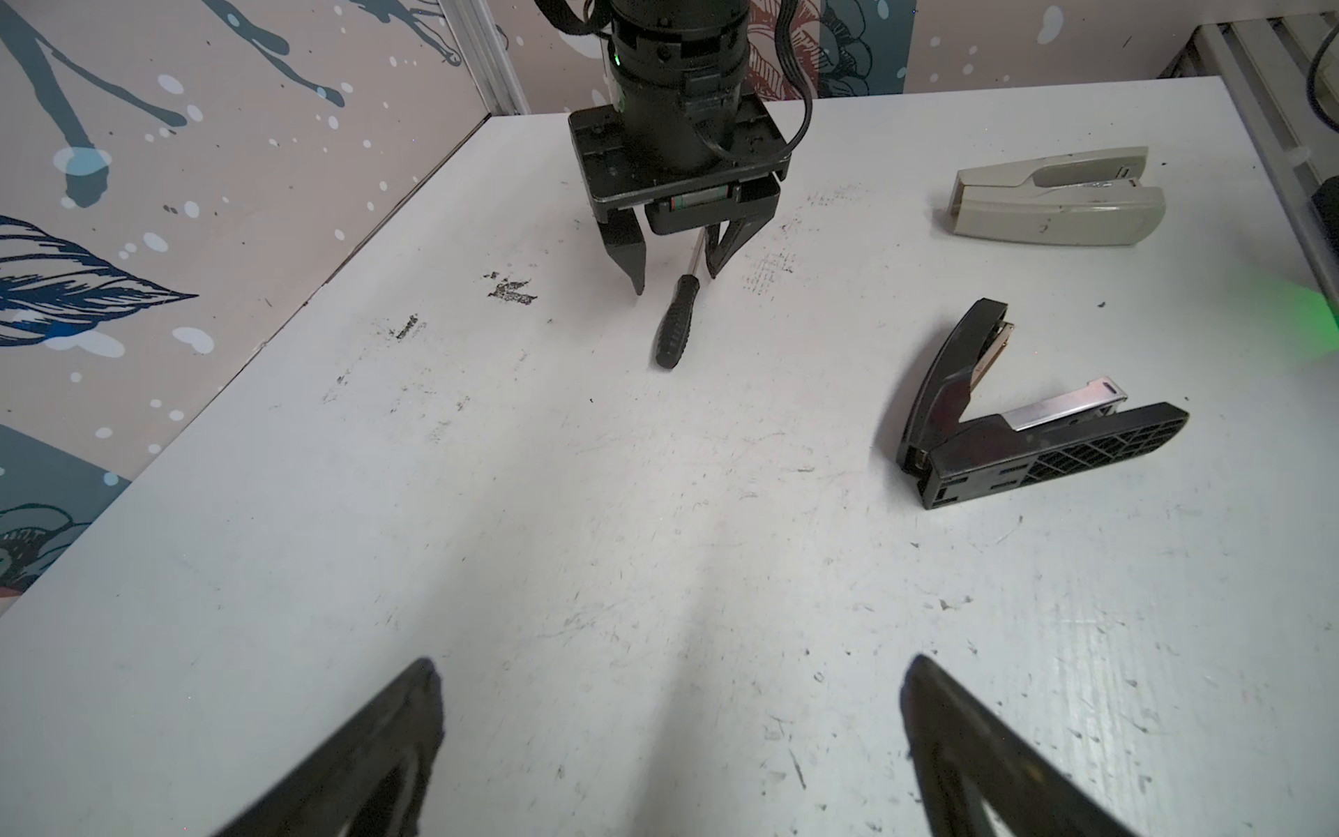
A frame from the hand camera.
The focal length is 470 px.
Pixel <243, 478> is 0 inches above the table.
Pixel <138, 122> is 6 inches above the table.
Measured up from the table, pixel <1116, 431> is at 1 inch.
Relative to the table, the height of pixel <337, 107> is 3 inches.
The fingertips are 5 inches off the table.
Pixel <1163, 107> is 0 inches above the table.
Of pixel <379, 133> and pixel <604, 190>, pixel <604, 190> is higher.
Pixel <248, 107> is 5 inches above the table.
